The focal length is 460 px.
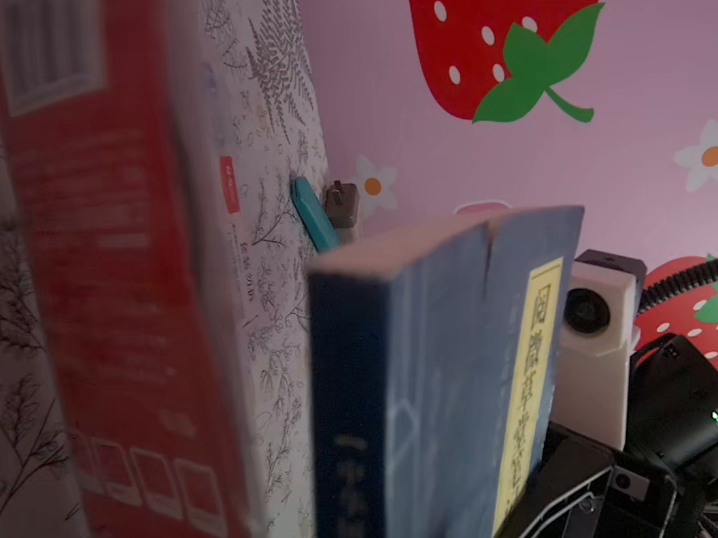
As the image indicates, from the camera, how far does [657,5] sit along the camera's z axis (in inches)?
14.97

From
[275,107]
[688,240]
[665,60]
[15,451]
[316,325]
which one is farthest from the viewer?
[688,240]

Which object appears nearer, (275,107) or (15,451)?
(15,451)

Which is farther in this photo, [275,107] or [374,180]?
[374,180]

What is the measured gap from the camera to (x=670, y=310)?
496 millimetres

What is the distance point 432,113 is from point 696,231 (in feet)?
0.997

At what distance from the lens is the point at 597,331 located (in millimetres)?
186

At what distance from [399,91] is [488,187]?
0.422 ft

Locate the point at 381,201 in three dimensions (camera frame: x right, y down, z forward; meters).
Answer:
(0.027, -0.068, 0.512)

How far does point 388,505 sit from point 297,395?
0.924 feet

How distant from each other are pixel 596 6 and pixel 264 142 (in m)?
0.312

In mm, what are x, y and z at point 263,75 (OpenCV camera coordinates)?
(-60, -115, 313)

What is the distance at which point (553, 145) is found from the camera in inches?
17.62

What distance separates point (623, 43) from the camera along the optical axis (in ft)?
1.305

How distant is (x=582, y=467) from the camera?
16.8 centimetres

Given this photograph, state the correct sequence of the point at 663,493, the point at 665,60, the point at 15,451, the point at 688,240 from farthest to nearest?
the point at 688,240
the point at 665,60
the point at 663,493
the point at 15,451

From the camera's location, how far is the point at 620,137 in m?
0.430

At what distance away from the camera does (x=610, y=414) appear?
7.63 inches

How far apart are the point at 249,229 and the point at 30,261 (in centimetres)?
13.9

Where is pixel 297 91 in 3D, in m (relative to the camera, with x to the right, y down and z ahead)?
(-0.046, -0.127, 0.371)

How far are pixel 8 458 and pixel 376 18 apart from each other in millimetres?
415

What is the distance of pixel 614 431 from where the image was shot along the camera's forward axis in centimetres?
19.5

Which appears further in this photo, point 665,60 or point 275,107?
point 665,60
